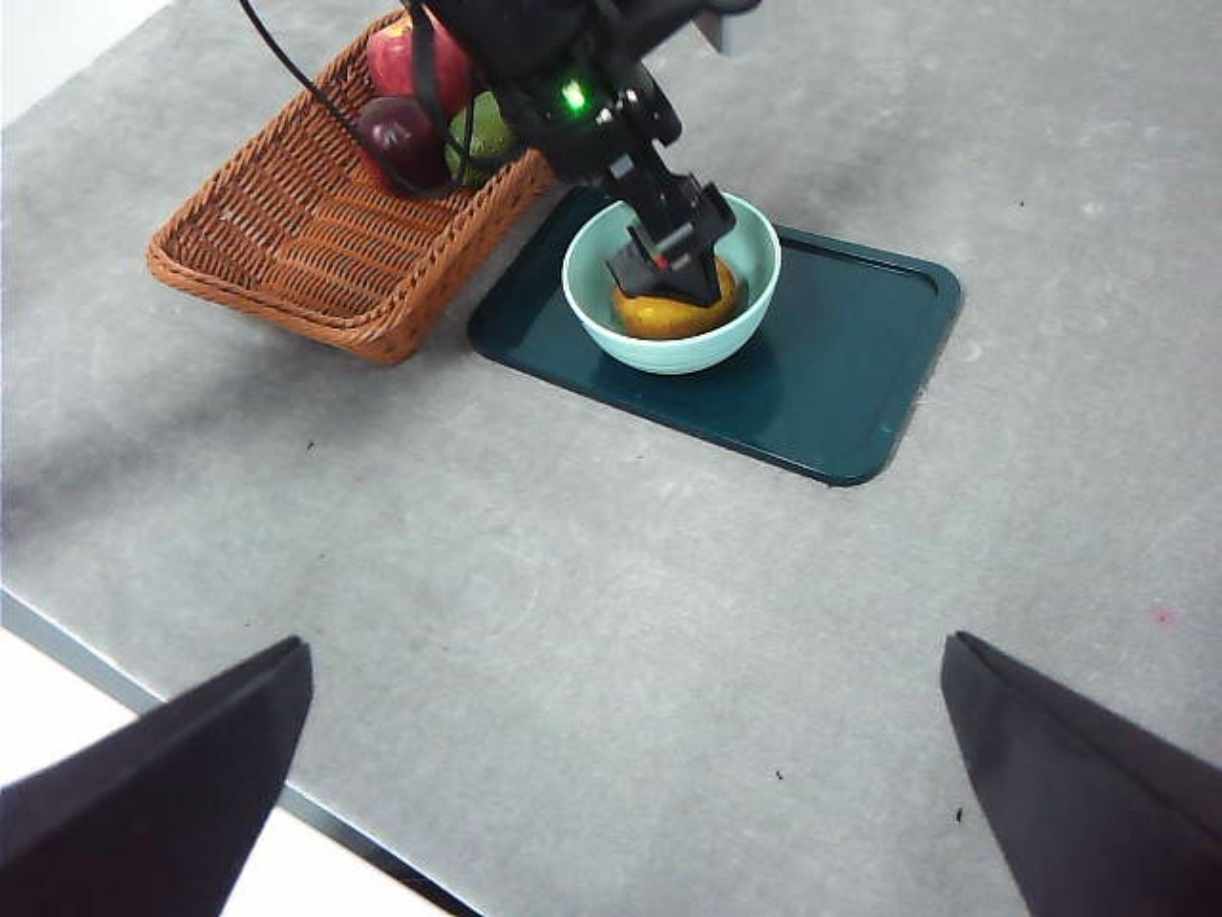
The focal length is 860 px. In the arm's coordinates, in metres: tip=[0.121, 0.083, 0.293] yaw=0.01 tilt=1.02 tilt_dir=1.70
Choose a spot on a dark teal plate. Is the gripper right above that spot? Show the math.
Dark teal plate: at (842, 373)
Going straight down, the gripper lands: below the image
Error right in the image ≈ 0.074 m
Error up in the image ≈ 0.276 m
Image right, in the arm's axes = (cos(yaw), sin(yaw)) = (cos(0.01), sin(0.01)) = (1.000, 0.010)
Image up, in the arm's axes = (-sin(yaw), cos(yaw)) = (-0.010, 1.000)
Move = error right × image right + error up × image up = 0.074 × (1.000, 0.010) + 0.276 × (-0.010, 1.000) = (0.071, 0.277) m
New position = tip + move = (0.121, 0.083) + (0.071, 0.277) = (0.192, 0.360) m
Length of the move = √(0.071² + 0.277²) = 0.286 m
Lined up (within 0.02 m)? 0.286 ≥ 0.02, so no
